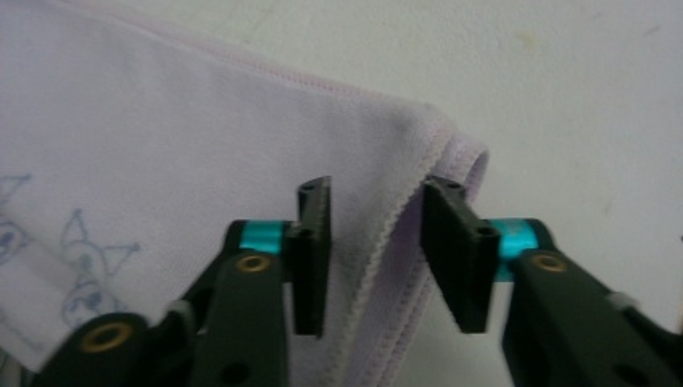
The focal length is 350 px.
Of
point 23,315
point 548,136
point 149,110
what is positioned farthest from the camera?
point 149,110

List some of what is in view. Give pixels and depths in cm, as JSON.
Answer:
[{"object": "cloth", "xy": [200, 121], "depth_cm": 15.3}]

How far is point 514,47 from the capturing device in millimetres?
160

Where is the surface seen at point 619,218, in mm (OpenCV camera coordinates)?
(99, 9, 124)

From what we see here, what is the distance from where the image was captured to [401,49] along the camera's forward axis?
0.543 ft

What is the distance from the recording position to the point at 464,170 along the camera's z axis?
0.373ft

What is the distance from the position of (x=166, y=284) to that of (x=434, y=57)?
14.5 centimetres

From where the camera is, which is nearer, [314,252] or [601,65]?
[314,252]

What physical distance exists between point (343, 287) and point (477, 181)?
65mm

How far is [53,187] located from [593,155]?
0.215 meters

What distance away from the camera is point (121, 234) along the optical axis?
0.410 ft

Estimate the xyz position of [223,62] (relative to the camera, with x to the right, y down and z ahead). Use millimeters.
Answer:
(-56, -63, 167)

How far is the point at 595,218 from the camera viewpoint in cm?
12.4

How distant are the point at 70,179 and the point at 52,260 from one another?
0.038 meters

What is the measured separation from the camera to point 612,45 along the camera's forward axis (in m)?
0.155

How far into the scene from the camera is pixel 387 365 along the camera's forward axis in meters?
0.092

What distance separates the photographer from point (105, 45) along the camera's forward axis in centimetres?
18.1

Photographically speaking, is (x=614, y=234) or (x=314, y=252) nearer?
(x=314, y=252)
